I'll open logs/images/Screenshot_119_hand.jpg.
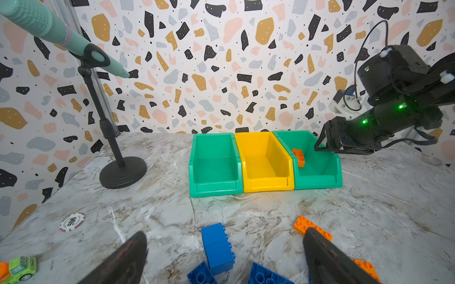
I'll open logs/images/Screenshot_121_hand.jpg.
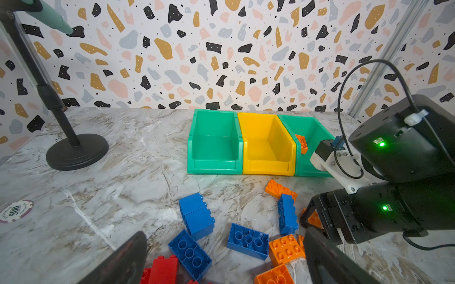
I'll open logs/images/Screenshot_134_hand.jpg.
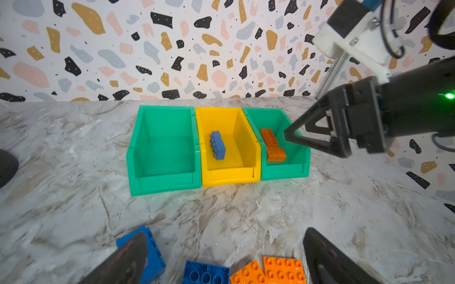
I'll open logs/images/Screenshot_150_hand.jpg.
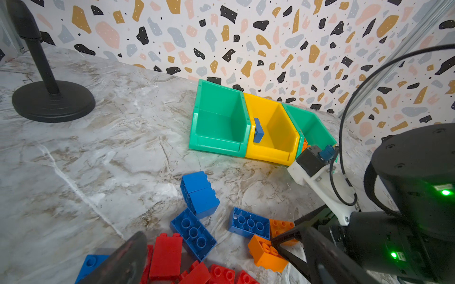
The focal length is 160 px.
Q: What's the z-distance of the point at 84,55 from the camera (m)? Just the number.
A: 0.441
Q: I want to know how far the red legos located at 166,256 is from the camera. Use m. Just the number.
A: 0.181
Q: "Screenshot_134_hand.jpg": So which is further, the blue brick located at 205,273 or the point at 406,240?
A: point at 406,240
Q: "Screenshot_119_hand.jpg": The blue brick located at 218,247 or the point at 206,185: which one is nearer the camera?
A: blue brick located at 218,247
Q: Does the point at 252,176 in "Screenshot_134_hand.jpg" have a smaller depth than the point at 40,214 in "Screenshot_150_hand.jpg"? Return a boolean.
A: False
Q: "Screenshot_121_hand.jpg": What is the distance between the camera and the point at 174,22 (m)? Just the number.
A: 0.478
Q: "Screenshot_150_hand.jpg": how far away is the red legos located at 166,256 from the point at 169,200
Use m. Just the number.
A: 0.085
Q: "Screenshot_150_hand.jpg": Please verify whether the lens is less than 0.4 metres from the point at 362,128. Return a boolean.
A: False
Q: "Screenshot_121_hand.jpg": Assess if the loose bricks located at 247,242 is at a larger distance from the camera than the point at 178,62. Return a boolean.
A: False
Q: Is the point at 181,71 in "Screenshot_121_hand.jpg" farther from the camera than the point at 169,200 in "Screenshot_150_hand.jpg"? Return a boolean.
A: True
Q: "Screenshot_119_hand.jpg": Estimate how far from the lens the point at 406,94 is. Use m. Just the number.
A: 0.248
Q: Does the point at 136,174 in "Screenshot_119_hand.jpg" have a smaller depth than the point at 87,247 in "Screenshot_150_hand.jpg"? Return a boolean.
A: False
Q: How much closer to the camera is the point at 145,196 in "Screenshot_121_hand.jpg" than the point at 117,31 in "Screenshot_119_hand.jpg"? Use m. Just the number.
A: 0.199
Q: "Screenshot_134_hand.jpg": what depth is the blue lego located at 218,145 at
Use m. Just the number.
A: 0.370
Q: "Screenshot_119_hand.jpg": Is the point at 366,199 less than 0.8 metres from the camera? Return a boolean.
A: True
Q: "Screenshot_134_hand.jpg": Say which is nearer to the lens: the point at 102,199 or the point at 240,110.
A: point at 102,199
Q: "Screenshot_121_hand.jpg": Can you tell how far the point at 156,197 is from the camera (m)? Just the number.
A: 0.310
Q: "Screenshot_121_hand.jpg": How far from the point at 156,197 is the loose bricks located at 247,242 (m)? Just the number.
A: 0.186
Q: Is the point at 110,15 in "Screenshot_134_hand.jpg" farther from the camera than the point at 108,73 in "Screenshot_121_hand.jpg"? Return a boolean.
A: False
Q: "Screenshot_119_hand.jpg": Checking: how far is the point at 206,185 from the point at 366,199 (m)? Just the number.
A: 0.386
